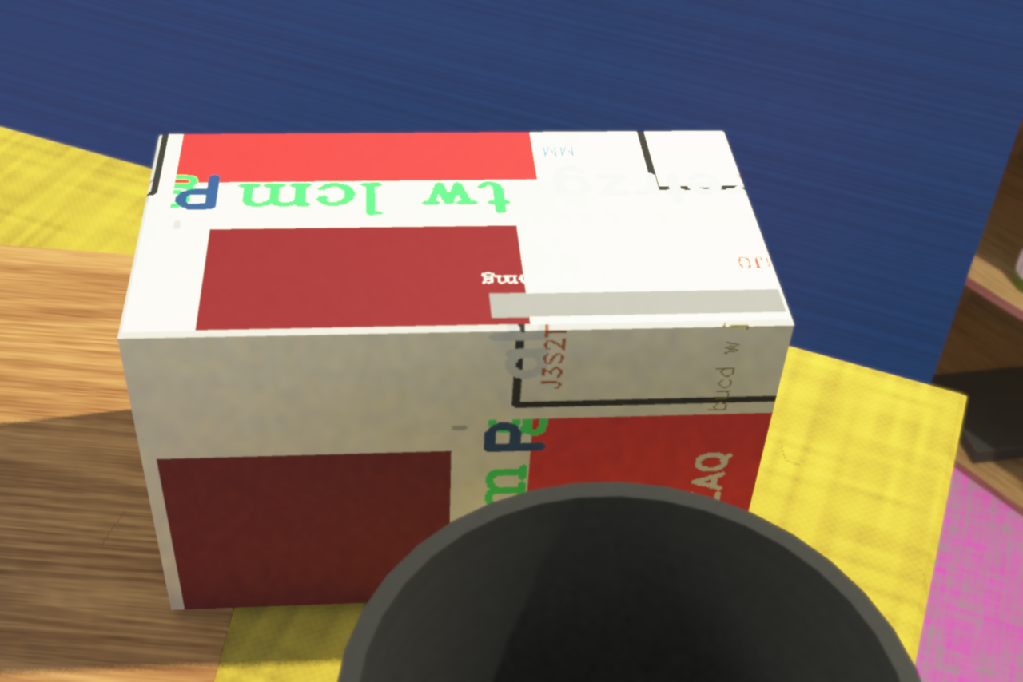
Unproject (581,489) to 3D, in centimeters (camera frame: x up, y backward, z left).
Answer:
(-2.3, -20.7, -1.1)

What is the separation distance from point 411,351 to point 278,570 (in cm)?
6.7

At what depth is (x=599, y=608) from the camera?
22.0 centimetres

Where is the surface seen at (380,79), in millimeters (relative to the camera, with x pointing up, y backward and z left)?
(143, -737, 72)

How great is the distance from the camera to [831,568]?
0.198 meters

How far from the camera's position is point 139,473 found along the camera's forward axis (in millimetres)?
319

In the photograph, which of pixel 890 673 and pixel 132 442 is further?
pixel 132 442

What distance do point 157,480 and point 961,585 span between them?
128.3cm

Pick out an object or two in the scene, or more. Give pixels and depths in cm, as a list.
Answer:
- box [432,341]: 24.4 cm

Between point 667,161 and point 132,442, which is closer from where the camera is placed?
point 667,161

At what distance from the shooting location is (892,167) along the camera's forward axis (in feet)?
2.148

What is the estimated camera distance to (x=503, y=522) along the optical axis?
0.204m

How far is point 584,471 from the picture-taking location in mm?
270

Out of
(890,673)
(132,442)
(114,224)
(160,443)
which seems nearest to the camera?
(890,673)

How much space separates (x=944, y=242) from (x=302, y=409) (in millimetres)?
493

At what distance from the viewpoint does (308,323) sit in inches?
9.50

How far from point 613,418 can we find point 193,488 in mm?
84

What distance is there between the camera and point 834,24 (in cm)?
62.1
